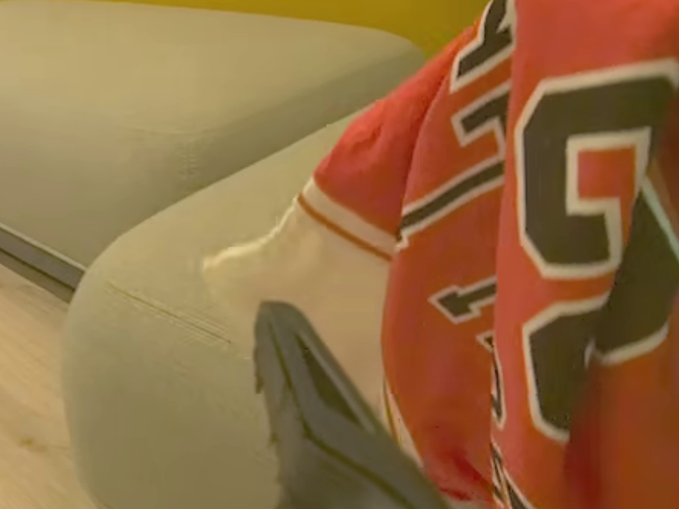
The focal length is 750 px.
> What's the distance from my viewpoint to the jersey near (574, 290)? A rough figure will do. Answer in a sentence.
It's roughly 16 cm from the lens.
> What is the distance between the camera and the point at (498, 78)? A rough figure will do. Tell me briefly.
Somewhere near 19 cm.
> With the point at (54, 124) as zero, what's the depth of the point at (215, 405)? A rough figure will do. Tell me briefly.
Approximately -48 cm.
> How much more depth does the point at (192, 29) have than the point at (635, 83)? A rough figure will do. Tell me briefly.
103 cm farther.
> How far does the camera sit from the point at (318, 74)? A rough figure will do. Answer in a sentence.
I'd say 100 cm.
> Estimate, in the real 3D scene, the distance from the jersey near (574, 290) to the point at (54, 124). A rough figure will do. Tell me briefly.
About 93 cm apart.
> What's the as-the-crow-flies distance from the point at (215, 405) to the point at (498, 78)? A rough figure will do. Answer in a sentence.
It comes to 35 cm.
